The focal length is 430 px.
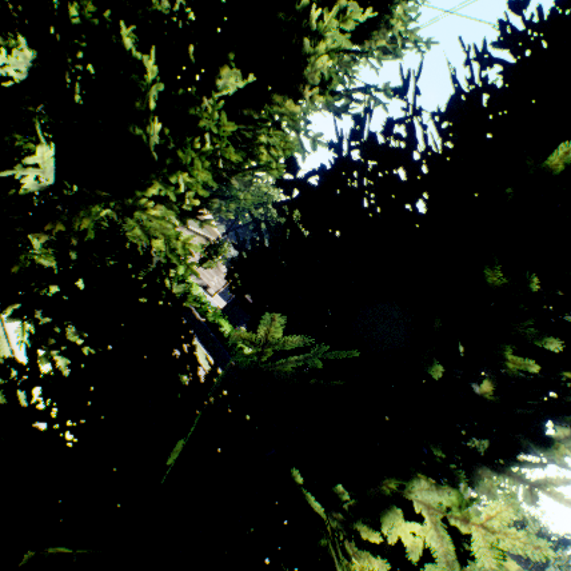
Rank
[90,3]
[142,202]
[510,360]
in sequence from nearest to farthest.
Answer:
1. [510,360]
2. [142,202]
3. [90,3]

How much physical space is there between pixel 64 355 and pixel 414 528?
3.00 metres

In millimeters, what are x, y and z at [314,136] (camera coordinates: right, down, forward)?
(539, -2702, 7656)

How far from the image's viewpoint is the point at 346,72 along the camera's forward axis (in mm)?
8534

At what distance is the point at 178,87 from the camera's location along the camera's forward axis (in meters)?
7.29

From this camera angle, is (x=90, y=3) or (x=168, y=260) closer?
(x=168, y=260)

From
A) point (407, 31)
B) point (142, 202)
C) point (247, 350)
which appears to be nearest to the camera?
point (142, 202)

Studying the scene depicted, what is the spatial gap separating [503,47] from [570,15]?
634 millimetres

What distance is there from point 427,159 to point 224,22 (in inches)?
186

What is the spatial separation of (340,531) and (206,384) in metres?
1.40

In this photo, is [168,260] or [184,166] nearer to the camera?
[168,260]

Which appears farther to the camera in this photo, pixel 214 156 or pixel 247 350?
pixel 247 350

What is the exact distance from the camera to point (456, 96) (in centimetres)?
421

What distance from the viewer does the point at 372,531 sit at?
284 centimetres

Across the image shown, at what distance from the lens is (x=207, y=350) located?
25966 mm

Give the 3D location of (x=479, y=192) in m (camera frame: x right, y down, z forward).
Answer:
(1.54, -0.74, 3.24)

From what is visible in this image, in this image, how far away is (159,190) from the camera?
7200mm

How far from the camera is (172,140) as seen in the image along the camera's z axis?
6518 mm

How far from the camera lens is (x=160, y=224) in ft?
23.6

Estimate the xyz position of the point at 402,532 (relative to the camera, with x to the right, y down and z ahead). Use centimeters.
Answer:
(76, 159, 271)

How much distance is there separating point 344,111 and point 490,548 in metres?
7.65

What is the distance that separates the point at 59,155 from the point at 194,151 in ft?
6.91

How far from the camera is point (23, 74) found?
9.55 metres
